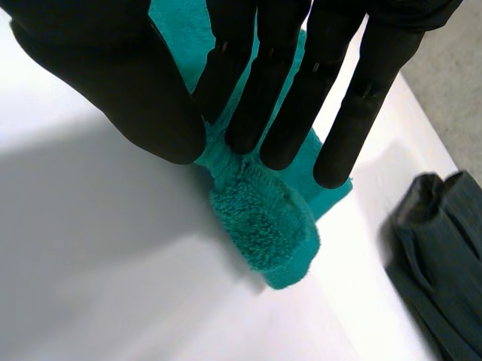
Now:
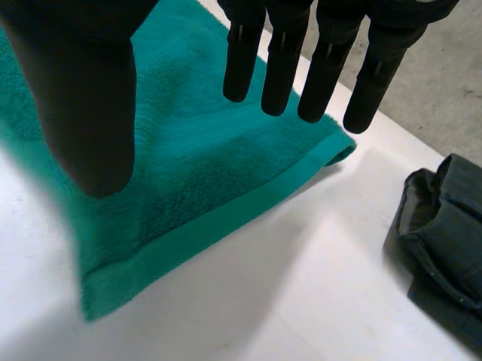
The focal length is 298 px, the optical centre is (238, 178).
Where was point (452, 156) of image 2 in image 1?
[463, 173]
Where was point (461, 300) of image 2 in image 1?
[422, 282]
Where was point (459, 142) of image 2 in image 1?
[473, 154]
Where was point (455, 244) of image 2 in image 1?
[436, 245]
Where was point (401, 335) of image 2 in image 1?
[371, 292]
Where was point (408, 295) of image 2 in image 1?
[385, 268]
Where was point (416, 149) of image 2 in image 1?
[433, 148]
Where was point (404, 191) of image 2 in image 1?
[411, 186]
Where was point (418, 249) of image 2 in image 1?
[408, 240]
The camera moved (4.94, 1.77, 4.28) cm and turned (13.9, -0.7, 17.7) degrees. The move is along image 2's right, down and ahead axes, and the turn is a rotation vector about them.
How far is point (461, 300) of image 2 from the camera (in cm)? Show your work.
Same point in image 1: (422, 282)
Lens distortion: small
Without the rotation = (422, 282) rotated by (-13.9, 0.7, -17.7) degrees = (483, 300)
Disparity in x = 483 - 461 = 22 px
Pixels from centre = 483 - 238 = 245 px
Depth = (focal length * move right - pixels from centre * move ahead) / disparity = (298 * 4.94 - 245 * 4.28) / 22 = (1472.12 - 1048.6) / 22 = 423.52 / 22 = 19.3 cm
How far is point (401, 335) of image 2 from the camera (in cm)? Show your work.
Same point in image 1: (371, 292)
Lens distortion: small
Without the rotation = (371, 292) rotated by (-13.9, 0.7, -17.7) degrees = (435, 330)
Disparity in x = 435 - 401 = 34 px
Pixels from centre = 435 - 238 = 197 px
Depth = (focal length * move right - pixels from centre * move ahead) / disparity = (298 * 4.94 - 197 * 4.28) / 34 = (1472.12 - 843.16) / 34 = 628.96 / 34 = 18.5 cm
